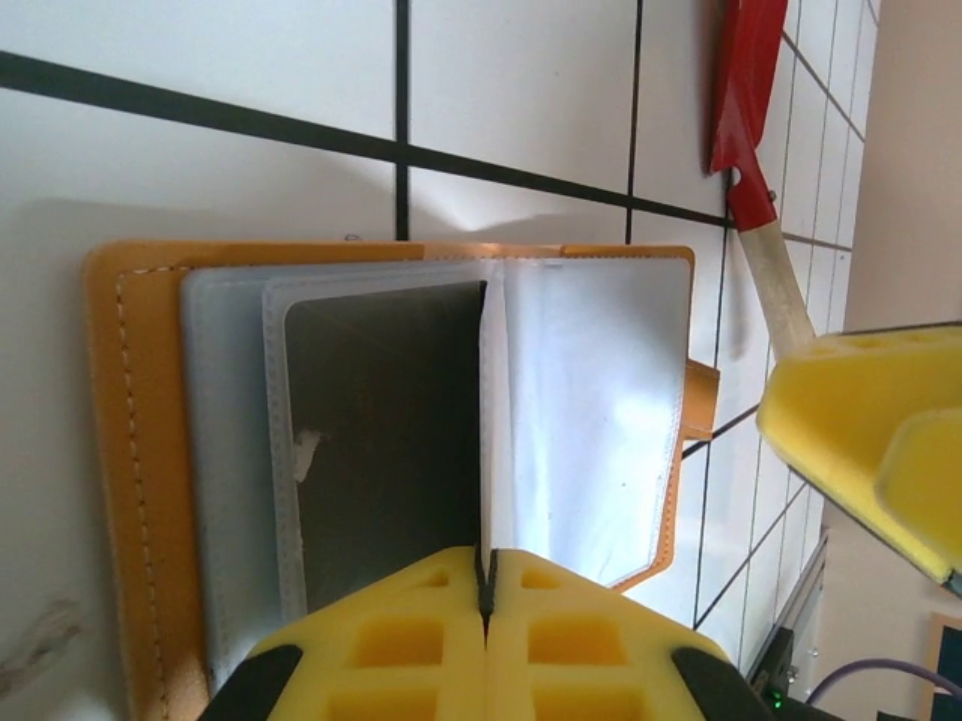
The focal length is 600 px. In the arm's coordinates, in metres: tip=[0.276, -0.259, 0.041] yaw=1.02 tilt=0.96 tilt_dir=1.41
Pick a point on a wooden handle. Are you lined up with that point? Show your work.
Wooden handle: at (779, 293)
Going straight down, the gripper lands at: (390, 543)
Offset right in the picture ≈ 0.220 m
Offset up in the picture ≈ 0.040 m
Picture right, in the arm's axes = (cos(yaw), sin(yaw)) = (cos(1.02), sin(1.02)) = (0.523, 0.852)
Picture up, in the arm's axes = (-sin(yaw), cos(yaw)) = (-0.852, 0.523)
Move = offset right × picture right + offset up × picture up = 0.220 × (0.523, 0.852) + 0.040 × (-0.852, 0.523) = (0.081, 0.208) m
New position = tip + move = (0.276, -0.259) + (0.081, 0.208) = (0.357, -0.051) m
Length of the move = √(0.081² + 0.208²) = 0.223 m
Lined up (within 0.02 m)? 0.223 ≥ 0.02, so no
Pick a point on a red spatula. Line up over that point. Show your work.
Red spatula: at (753, 21)
Going straight down, the gripper lands at: (390, 543)
Offset right in the picture ≈ 0.187 m
Offset up in the picture ≈ 0.144 m
Picture right, in the arm's axes = (cos(yaw), sin(yaw)) = (cos(1.02), sin(1.02)) = (0.523, 0.852)
Picture up, in the arm's axes = (-sin(yaw), cos(yaw)) = (-0.852, 0.523)
Move = offset right × picture right + offset up × picture up = 0.187 × (0.523, 0.852) + 0.144 × (-0.852, 0.523) = (-0.025, 0.235) m
New position = tip + move = (0.276, -0.259) + (-0.025, 0.235) = (0.251, -0.024) m
Length of the move = √((-0.025)² + 0.235²) = 0.236 m
Lined up before the move (within 0.02 m)? 0.236 ≥ 0.02, so no
